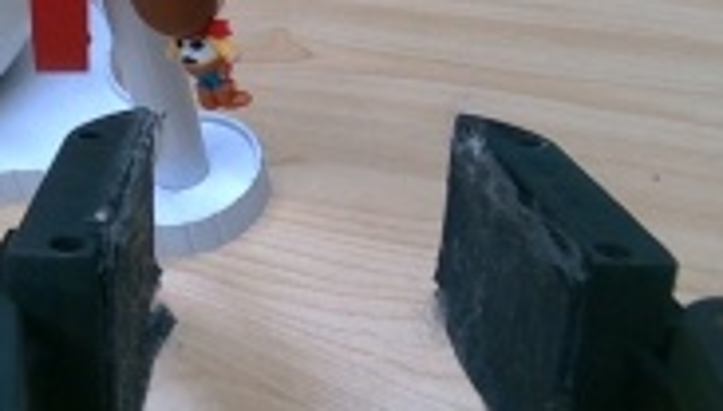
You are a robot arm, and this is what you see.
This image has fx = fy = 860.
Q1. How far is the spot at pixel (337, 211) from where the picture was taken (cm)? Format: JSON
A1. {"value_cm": 29.7}

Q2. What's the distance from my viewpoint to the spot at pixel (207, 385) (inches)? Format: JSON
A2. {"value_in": 9.9}

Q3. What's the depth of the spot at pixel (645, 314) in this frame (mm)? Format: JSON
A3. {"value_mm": 79}

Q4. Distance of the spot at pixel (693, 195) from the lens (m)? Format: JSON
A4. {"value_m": 0.293}

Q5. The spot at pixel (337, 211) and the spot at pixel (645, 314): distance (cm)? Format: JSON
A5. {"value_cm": 22.0}

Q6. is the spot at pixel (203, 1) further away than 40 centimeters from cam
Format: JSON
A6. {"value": false}

